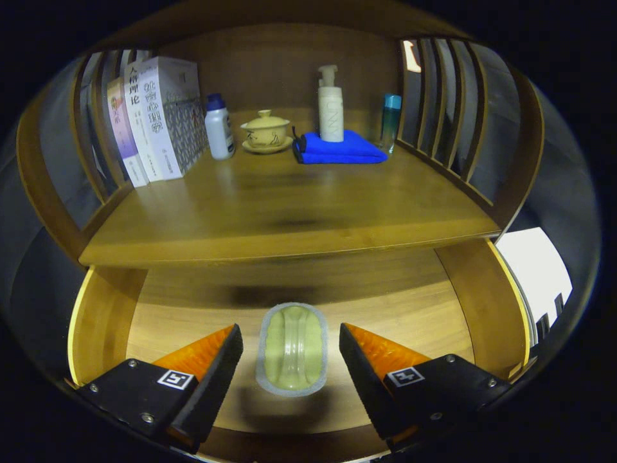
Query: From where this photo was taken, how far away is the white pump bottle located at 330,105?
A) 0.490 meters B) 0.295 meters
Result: B
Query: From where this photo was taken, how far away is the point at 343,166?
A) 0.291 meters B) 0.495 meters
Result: A
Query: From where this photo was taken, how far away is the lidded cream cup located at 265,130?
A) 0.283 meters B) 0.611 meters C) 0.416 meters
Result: A
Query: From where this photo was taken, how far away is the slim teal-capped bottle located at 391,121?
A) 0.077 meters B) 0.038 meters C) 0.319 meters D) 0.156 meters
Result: C
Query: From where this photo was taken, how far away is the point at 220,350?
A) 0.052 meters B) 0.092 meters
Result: B
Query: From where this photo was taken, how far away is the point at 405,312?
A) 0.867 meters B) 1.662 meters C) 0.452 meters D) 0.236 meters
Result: D
